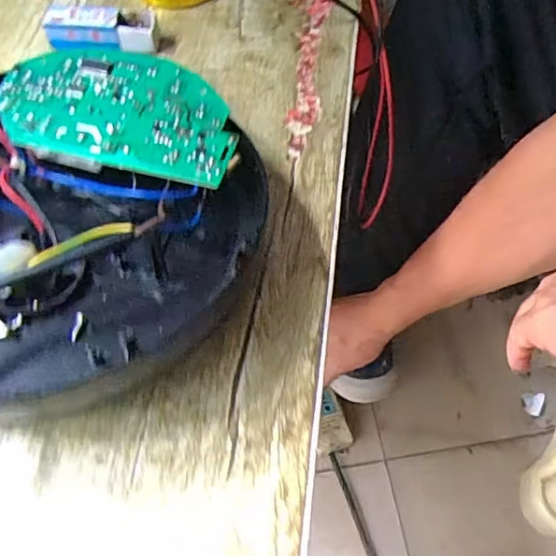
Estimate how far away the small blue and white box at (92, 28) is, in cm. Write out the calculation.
Edges: (42, 26), (156, 31)
Physical size ≈ 7.8 cm
Size in pixels = √((156 − 42)² + (31 − 26)²) = 114 px
Focal length ≈ 530 px
Distance = focal length × physical size / size in pixels = 530 × 7.8 / 114 = 36.3 cm
